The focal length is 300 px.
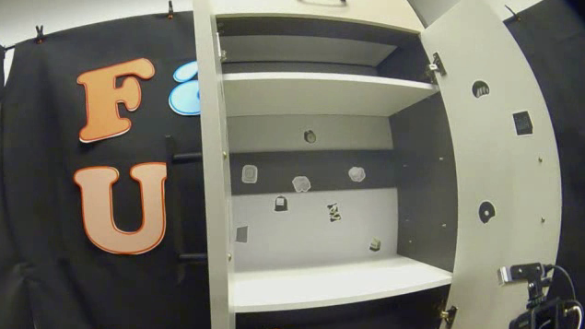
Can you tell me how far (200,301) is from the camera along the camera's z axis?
744 mm

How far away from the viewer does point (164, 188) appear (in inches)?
29.94

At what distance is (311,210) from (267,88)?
34.4cm

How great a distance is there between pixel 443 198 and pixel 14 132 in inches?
51.03

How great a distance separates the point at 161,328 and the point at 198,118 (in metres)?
0.75

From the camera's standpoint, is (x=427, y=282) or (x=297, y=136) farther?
(x=297, y=136)

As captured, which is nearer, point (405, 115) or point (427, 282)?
point (427, 282)

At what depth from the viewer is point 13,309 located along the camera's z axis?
478 mm

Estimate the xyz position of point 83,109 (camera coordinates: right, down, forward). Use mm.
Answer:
(-649, -231, 762)

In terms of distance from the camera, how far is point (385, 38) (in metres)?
0.68

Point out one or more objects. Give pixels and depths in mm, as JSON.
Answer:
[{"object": "pale shelf", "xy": [333, 283], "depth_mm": 552}]

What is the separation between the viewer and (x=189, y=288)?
0.74 m

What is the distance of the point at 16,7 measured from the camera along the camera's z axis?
83.9 cm

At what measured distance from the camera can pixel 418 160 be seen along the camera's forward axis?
0.70m

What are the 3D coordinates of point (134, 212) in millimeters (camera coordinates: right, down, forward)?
(-444, 151, 734)

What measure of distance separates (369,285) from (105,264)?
2.386 ft

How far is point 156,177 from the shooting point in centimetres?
75.5
